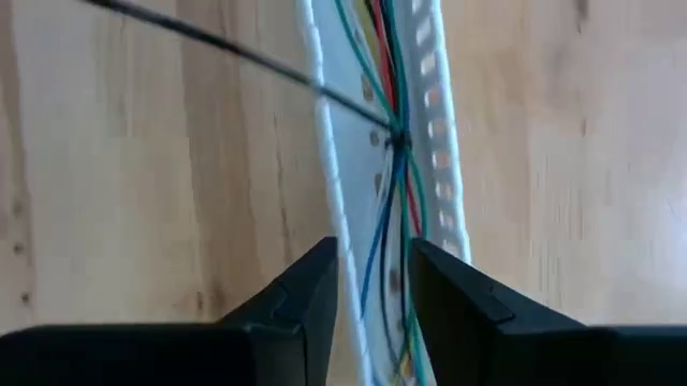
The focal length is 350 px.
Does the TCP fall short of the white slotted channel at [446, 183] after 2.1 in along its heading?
Yes

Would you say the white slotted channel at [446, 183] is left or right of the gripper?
right

